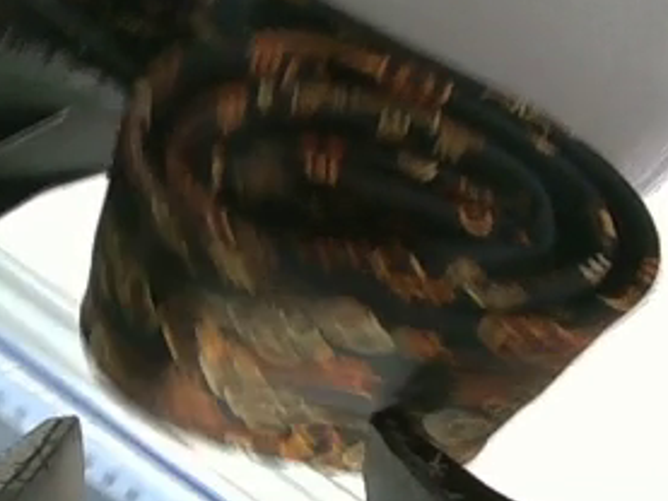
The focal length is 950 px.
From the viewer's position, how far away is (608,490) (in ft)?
0.731

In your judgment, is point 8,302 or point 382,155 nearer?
point 382,155

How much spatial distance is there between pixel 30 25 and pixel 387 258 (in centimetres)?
6.9

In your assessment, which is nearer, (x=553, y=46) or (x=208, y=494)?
(x=553, y=46)

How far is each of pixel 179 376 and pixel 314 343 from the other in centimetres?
2.7

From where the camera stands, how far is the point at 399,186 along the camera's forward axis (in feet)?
0.500

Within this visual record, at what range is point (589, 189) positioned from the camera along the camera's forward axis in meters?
0.154

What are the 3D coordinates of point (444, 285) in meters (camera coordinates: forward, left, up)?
(0.142, -0.016, -0.005)

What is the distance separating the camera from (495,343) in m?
0.142

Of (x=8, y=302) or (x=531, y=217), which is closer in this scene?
(x=531, y=217)

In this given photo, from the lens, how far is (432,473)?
0.393ft

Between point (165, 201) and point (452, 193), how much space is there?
0.149ft

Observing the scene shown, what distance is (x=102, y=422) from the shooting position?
1.257ft

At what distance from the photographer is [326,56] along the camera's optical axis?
15.9 cm

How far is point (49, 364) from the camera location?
0.364 metres

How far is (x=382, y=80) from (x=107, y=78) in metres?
0.052

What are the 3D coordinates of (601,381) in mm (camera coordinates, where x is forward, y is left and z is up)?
(198, -54, -27)
